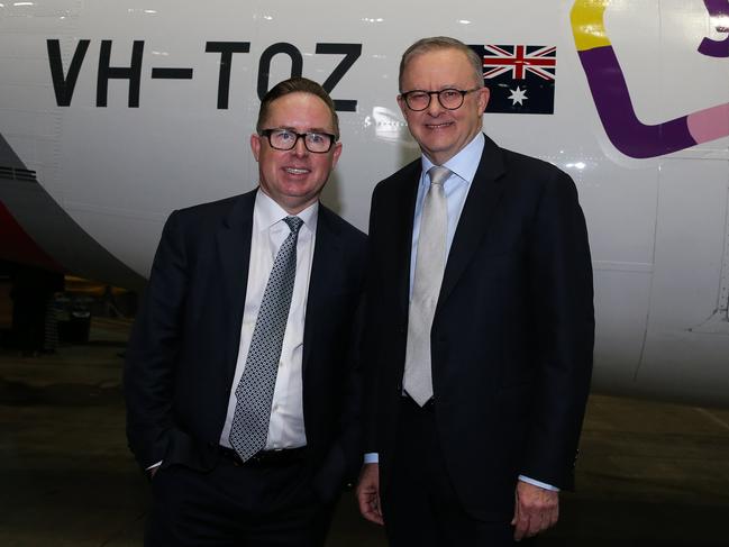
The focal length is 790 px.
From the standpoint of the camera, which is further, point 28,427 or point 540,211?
point 28,427

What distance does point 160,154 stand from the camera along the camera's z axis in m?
3.26

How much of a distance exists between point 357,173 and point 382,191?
90 cm

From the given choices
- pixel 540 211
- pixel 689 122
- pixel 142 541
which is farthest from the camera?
pixel 142 541

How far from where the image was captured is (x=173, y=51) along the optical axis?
3.24m

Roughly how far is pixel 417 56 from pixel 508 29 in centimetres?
125

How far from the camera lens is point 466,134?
2062 millimetres

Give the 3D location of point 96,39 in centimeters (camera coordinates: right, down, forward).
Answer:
(-113, -98, 331)

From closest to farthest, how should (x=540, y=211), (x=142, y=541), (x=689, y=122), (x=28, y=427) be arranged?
1. (x=540, y=211)
2. (x=689, y=122)
3. (x=142, y=541)
4. (x=28, y=427)

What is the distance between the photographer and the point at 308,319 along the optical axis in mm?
2080

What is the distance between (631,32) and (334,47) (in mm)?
1167

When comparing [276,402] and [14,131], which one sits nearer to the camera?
[276,402]

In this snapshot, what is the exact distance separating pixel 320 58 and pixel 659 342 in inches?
69.3

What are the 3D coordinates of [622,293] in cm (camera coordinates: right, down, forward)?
(101, 8, 308)

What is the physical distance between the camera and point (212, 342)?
2049 mm

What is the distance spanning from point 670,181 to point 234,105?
1.73 m

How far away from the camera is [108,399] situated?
7.91 m

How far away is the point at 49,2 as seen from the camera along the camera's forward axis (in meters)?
3.41

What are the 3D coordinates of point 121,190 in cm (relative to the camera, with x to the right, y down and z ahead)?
(-103, -35, 333)

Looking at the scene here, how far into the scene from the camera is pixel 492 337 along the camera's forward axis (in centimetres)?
195

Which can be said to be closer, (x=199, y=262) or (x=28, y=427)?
(x=199, y=262)

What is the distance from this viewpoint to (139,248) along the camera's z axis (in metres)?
3.42

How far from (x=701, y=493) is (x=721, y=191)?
3.16 meters
